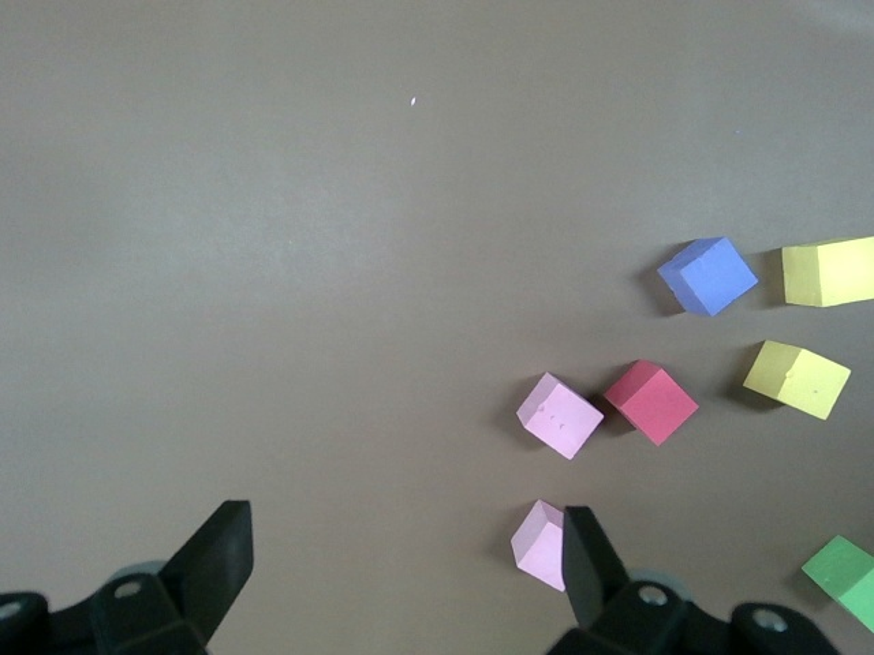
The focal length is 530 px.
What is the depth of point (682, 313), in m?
0.605
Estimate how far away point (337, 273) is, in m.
0.604
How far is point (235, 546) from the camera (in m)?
0.140
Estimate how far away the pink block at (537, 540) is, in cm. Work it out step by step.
Physical span ≈ 8.5 cm
Opposite edges: (536, 501), (538, 579)
Span in the image = √((538 − 536)² + (579 − 501)²) = 78 px
Depth = focal length × physical span / span in the image = 530 × 8.5 / 78 = 57.8 cm
